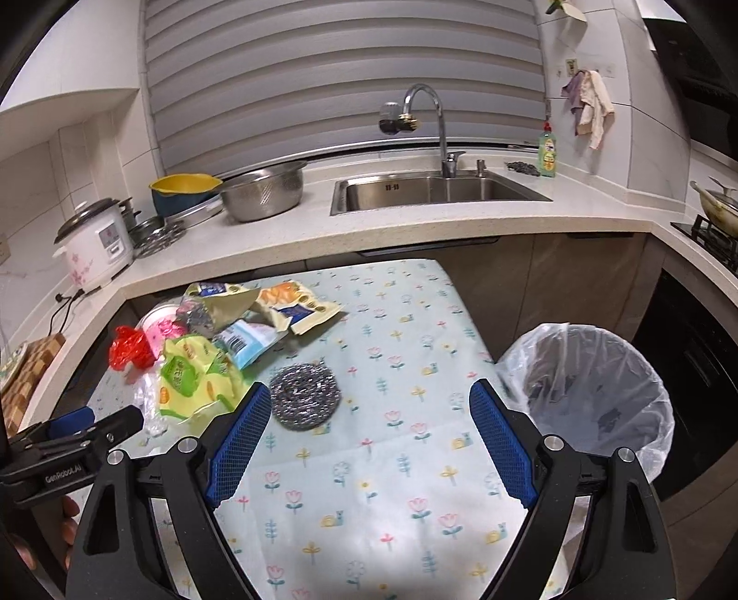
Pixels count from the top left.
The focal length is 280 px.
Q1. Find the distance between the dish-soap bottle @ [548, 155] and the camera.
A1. Its depth is about 0.810 metres.

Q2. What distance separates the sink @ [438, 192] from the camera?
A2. Somewhere near 0.931 metres.

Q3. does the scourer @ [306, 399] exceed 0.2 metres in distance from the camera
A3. yes

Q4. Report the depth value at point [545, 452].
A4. Roughly 0.065 metres.

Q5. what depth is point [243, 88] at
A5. 0.748 metres or so.

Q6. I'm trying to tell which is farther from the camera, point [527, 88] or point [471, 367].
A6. That's point [527, 88].

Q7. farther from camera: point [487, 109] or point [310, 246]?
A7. I'd go with point [487, 109].

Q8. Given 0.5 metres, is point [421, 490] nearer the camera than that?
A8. yes

